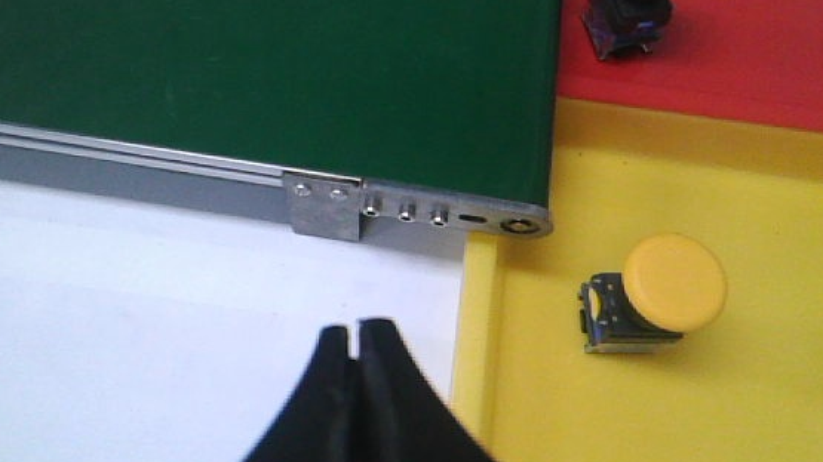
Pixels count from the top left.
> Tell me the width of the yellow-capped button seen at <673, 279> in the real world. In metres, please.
Around 0.037 metres
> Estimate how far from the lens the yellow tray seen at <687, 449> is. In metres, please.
Around 0.323 metres
